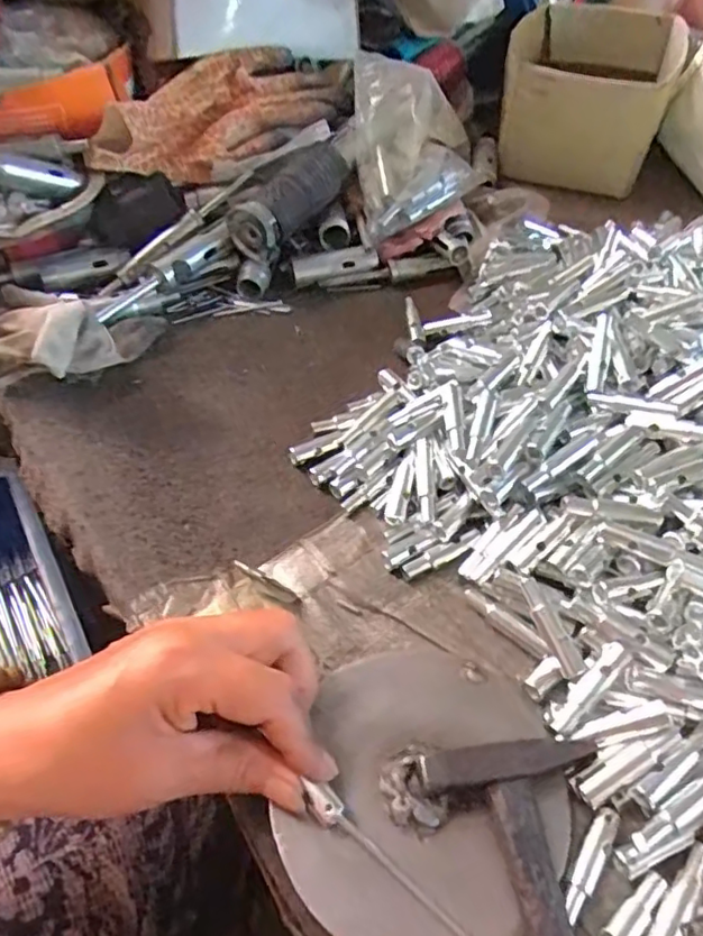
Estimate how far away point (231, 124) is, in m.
0.507
